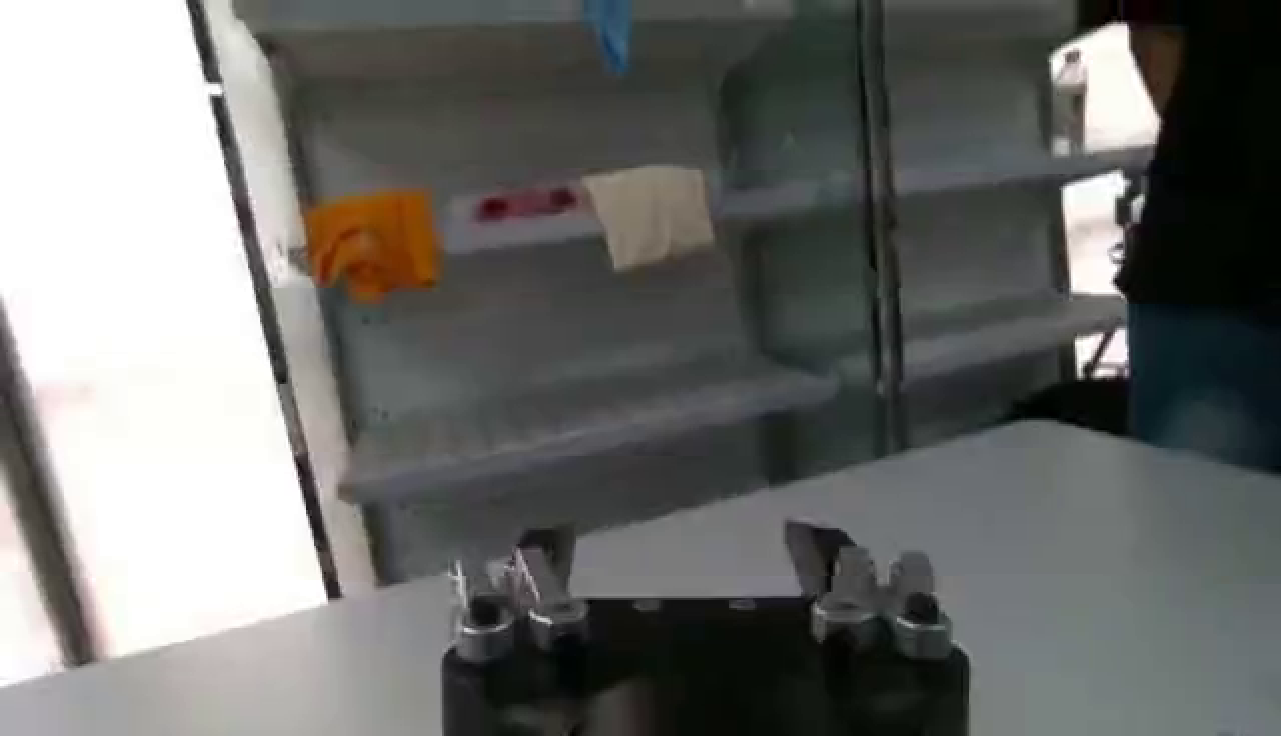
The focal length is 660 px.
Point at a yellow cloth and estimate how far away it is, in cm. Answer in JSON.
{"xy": [371, 233], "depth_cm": 97.3}
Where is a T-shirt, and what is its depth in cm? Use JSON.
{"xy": [1203, 261], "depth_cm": 74.6}
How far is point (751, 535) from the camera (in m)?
0.544
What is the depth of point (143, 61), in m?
1.350
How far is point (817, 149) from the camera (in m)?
1.223
